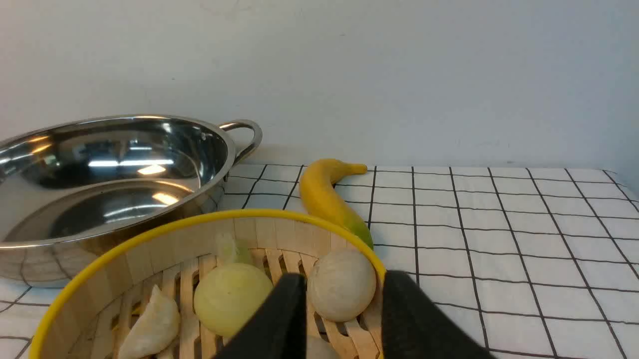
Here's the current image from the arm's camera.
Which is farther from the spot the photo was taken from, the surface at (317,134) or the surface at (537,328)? The surface at (317,134)
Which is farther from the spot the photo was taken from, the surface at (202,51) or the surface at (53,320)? The surface at (202,51)
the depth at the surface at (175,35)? 54.1 centimeters
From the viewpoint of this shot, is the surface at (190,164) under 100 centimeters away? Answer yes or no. Yes
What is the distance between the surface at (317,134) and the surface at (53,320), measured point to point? 37.3 centimeters
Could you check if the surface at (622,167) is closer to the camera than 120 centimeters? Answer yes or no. Yes
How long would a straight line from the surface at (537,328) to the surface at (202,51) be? 46.0 centimeters
